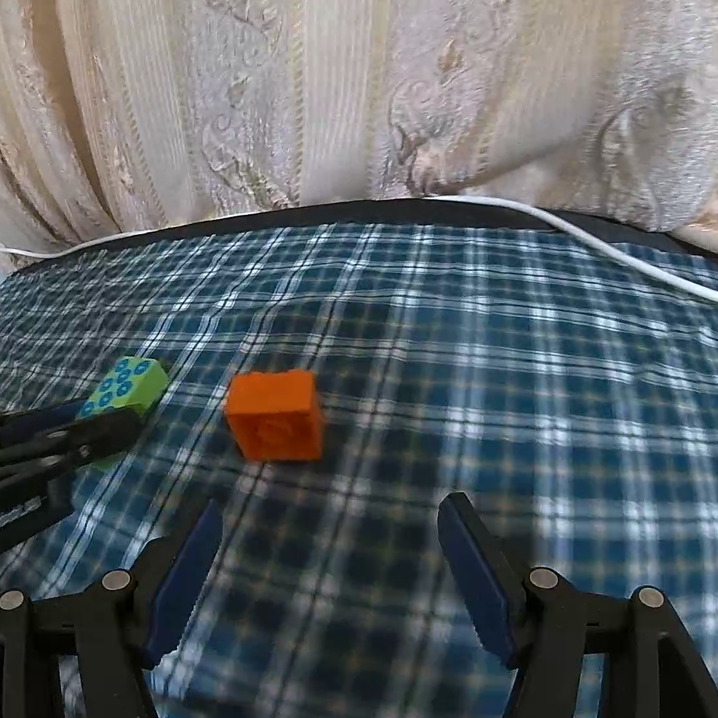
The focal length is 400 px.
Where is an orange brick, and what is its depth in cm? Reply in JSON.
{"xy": [274, 417], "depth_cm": 13.8}
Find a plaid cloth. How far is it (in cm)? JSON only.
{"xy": [635, 432], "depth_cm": 13.2}
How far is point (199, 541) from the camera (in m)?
0.096
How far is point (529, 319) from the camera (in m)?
0.187
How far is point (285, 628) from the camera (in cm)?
11.3
